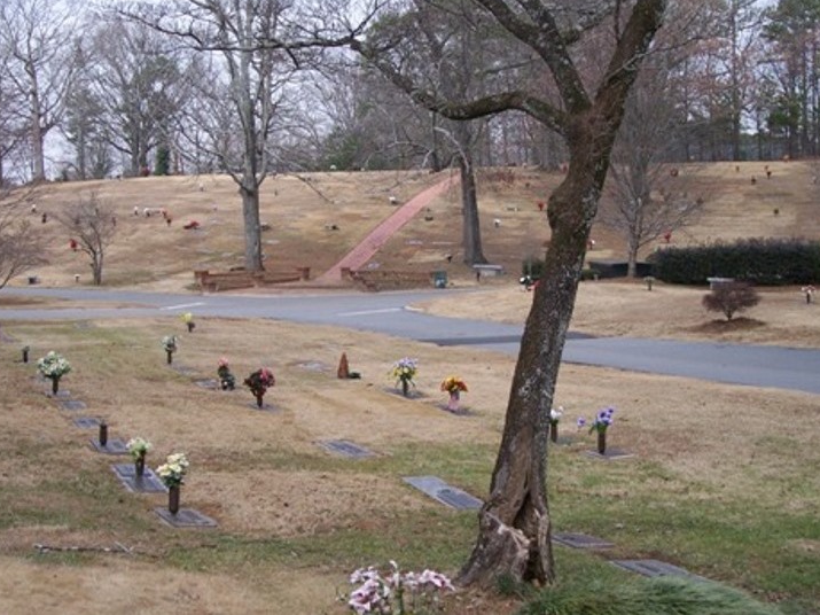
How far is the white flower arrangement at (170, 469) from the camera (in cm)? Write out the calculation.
Opposite edges: (172, 453), (171, 486)
Physical size ~ 25.0 cm
Apparent size = sqrt((172 - 171)**2 + (486 - 453)**2) = 33 px
Focal length ~ 1060 px
Depth = focal length * physical size / apparent size = 1060 * 25.0 / 33 = 803.0 cm
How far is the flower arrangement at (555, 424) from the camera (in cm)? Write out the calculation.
Opposite edges: (556, 407), (556, 443)
Physical size ~ 40.1 cm
Apparent size = 443 - 407 = 36 px
Depth = focal length * physical size / apparent size = 1060 * 40.1 / 36 = 1180.7 cm
